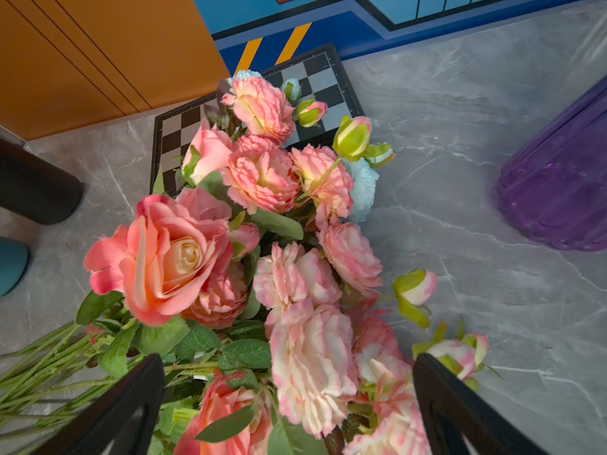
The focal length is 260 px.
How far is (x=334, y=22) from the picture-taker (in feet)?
1.31

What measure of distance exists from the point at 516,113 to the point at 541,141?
130 mm

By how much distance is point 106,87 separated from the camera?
48.3 cm

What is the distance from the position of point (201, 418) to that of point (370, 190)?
0.23 m

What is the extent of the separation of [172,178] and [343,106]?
260 mm

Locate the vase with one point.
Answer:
(594,178)

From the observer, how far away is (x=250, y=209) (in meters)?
0.20

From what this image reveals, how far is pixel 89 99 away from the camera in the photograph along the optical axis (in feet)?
1.66

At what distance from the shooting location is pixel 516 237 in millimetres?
274

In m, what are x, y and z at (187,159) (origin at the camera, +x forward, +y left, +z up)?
(0.238, 0.113, 0.061)

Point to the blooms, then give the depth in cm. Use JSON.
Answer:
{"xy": [168, 256], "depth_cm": 14.7}

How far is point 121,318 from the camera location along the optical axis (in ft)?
0.68

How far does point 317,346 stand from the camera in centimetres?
15.7

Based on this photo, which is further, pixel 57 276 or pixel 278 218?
pixel 57 276

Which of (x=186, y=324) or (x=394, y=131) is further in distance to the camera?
(x=394, y=131)

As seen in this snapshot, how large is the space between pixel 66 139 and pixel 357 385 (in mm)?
724

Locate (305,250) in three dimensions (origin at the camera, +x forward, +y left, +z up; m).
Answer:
(0.235, -0.001, -0.019)

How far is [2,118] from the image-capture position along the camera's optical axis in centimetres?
54.2

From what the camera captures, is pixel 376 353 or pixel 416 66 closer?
pixel 376 353
